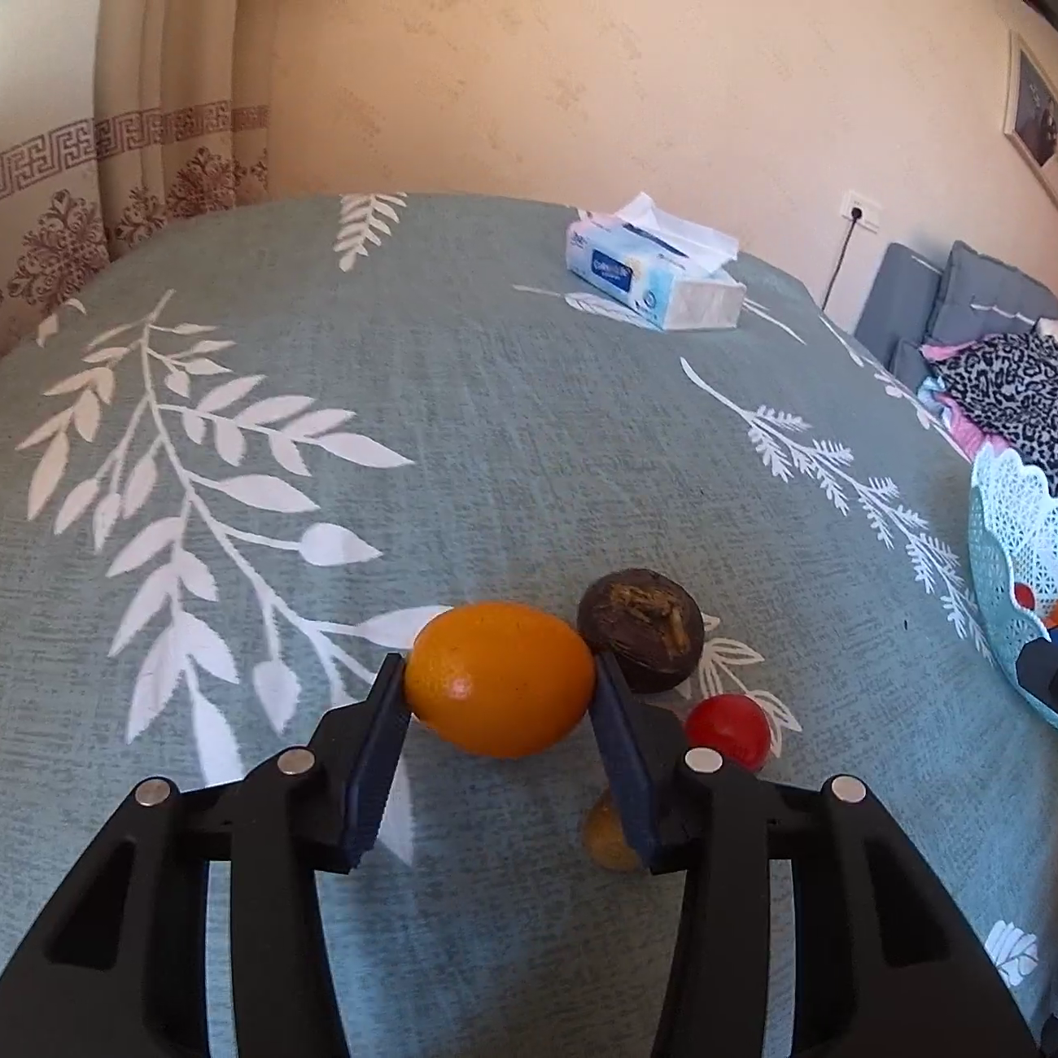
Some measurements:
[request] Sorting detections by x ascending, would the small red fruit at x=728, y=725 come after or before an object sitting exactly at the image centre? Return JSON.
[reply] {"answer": "after"}
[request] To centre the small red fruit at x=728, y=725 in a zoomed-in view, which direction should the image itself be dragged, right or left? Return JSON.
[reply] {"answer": "left"}
